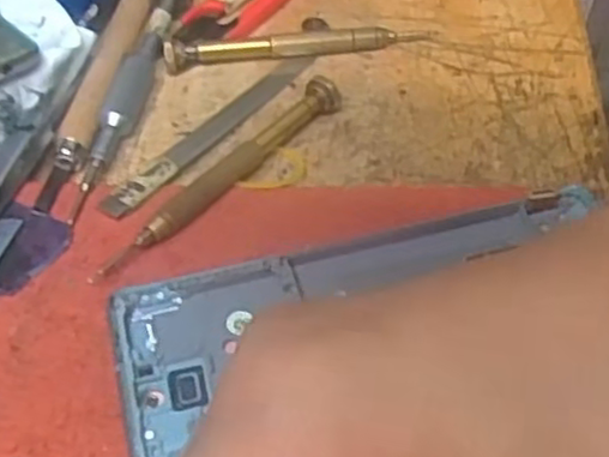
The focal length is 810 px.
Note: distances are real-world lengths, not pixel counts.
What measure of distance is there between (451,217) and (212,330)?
0.085 metres

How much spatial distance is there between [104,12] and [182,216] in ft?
0.351

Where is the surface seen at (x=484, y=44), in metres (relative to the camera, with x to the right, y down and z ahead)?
(0.076, -0.077, 0.333)

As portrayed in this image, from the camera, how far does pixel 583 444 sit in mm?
130

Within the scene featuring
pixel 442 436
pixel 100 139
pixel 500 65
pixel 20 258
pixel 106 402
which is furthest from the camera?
pixel 500 65

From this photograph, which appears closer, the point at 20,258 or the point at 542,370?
the point at 542,370

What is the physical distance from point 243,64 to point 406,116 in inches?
2.71

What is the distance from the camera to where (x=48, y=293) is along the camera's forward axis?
249 millimetres

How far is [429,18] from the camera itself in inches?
13.49

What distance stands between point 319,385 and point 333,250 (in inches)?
4.83

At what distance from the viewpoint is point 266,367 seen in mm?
136

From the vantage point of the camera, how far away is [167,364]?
0.230m

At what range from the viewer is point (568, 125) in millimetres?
303

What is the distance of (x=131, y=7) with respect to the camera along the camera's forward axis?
331 mm

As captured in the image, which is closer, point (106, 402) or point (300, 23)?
point (106, 402)

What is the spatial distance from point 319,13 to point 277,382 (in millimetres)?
240

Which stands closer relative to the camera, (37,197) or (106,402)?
(106,402)

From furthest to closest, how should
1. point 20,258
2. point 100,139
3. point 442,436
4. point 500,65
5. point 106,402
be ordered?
point 500,65
point 100,139
point 20,258
point 106,402
point 442,436

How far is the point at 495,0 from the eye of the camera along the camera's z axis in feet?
1.154

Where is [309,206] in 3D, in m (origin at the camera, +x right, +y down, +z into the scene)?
(0.002, -0.007, 0.271)

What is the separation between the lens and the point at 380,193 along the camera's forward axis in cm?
27.5

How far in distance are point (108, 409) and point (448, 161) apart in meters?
0.145

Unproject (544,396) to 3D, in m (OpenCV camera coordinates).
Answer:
(0.040, 0.028, 0.132)
